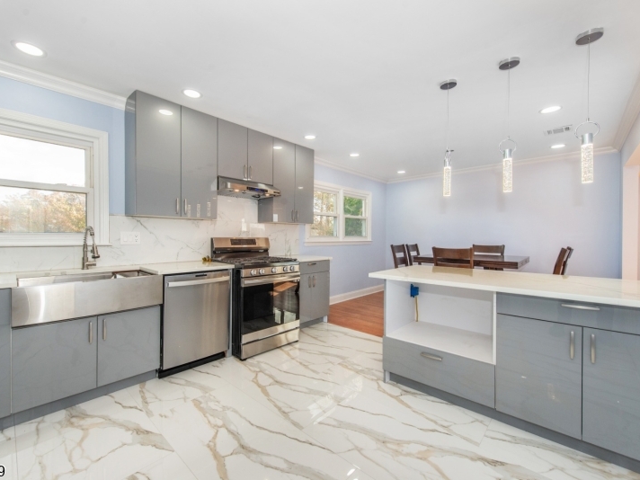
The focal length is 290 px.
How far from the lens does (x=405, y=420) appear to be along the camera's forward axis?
191cm

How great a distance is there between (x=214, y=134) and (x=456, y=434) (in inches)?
126

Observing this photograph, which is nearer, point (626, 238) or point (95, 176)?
point (95, 176)

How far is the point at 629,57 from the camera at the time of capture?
84.0 inches

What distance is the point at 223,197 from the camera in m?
3.41

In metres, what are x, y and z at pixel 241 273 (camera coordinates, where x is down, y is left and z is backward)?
(0.32, 0.76, -2.72)

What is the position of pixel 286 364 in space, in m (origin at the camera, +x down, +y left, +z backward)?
(1.16, 0.32, -2.67)

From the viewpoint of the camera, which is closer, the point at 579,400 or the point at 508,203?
the point at 579,400

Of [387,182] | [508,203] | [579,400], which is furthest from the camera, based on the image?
[387,182]

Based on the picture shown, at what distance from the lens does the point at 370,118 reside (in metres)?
3.16

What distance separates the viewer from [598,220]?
176 inches

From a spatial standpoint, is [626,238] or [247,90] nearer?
[247,90]

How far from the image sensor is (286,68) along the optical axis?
219 cm

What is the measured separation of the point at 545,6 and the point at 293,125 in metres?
2.25

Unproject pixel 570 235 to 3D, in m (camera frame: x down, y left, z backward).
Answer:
(-0.06, -3.86, -4.69)

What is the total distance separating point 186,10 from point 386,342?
8.46 ft

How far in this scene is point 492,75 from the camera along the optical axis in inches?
91.4

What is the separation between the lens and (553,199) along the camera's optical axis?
482cm

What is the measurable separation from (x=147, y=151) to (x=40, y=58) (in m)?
0.88

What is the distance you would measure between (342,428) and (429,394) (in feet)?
2.62

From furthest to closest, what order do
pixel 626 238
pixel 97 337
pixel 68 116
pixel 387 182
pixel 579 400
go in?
pixel 387 182
pixel 626 238
pixel 68 116
pixel 97 337
pixel 579 400

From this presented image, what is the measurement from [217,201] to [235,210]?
53cm

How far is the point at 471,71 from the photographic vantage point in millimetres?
2270
